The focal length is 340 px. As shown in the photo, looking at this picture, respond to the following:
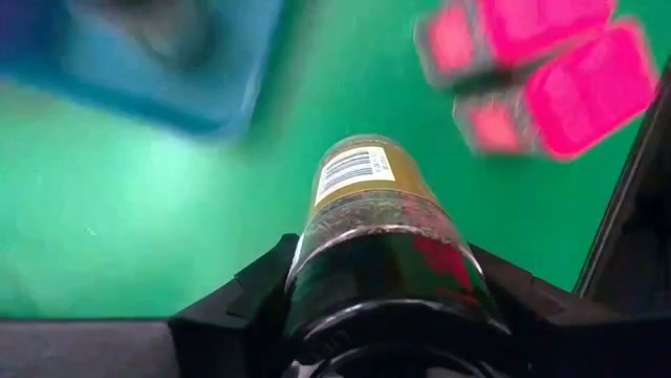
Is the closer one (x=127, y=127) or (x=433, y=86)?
(x=127, y=127)

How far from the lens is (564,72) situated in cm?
15.7

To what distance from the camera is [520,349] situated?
0.063 metres

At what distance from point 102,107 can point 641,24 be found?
0.370 metres

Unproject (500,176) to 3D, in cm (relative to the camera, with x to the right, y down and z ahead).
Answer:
(11.9, -1.2, 25.0)

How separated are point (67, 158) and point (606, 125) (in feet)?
0.956

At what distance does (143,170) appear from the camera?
205mm

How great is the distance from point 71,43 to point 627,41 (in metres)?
0.283

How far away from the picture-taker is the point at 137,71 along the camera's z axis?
0.194m

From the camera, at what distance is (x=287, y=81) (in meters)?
0.210

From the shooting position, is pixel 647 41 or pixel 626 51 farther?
pixel 647 41

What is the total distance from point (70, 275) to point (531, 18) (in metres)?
0.292

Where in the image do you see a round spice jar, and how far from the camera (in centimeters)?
(380, 227), 7.4 centimeters

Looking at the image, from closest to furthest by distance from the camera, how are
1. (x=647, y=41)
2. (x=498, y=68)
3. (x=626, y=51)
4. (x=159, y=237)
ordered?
(x=626, y=51)
(x=498, y=68)
(x=159, y=237)
(x=647, y=41)

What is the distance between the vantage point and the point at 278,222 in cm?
22.6

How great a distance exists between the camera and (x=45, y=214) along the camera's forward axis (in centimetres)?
19.9

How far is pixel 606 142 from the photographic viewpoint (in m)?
0.261

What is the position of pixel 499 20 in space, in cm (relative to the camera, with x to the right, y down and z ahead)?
(7.6, -8.2, 16.0)
